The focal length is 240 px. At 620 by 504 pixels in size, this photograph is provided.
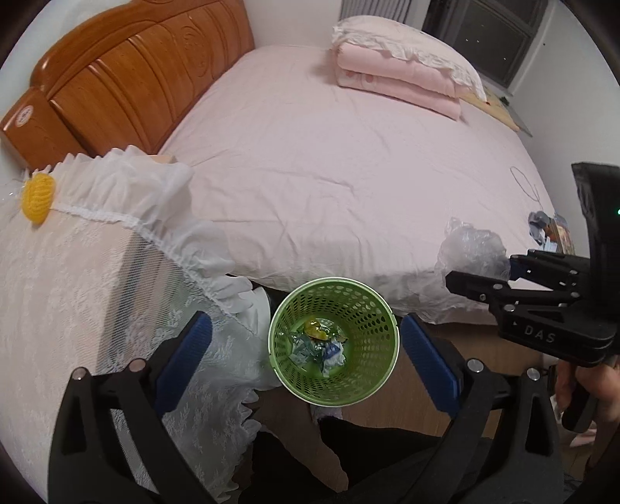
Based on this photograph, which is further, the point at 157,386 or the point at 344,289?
the point at 344,289

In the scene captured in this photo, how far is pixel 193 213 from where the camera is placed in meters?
0.563

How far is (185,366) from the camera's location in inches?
3.31

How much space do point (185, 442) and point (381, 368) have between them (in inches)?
16.49

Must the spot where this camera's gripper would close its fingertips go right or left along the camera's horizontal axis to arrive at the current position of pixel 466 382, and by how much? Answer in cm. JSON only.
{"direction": "right", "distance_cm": 5.7}

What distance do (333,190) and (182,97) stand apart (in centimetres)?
68.9

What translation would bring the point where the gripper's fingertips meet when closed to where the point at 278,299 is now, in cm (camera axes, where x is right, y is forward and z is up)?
(-7.6, 52.1, -9.6)

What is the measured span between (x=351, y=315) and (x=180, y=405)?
47.1 cm

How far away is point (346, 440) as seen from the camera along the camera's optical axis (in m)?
0.470

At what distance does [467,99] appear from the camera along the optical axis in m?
1.053

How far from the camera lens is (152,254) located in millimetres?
215

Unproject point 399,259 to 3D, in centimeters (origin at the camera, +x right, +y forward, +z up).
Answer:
(22.5, 54.3, -1.6)

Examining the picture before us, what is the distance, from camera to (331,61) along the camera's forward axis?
1.030 meters

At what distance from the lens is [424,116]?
0.851 metres

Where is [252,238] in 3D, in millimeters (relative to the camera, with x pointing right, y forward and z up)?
(-125, 554, 33)

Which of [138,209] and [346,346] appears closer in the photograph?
[138,209]

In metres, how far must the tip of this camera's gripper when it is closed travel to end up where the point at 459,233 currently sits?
0.135

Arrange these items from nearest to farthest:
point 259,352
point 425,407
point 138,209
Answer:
point 138,209
point 259,352
point 425,407

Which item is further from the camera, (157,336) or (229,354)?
(229,354)

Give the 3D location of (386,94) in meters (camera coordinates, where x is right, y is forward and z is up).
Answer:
(0.371, 0.877, 0.723)

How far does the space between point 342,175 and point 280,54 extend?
3.443 ft

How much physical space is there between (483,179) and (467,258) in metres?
0.856

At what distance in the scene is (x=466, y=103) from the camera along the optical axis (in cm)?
104.2

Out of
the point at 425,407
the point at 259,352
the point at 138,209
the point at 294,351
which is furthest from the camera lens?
the point at 425,407

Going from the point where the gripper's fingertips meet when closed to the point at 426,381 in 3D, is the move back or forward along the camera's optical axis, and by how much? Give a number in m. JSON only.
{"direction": "back", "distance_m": 0.050}

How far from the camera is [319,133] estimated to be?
72.2 cm

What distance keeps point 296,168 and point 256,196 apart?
0.144 m
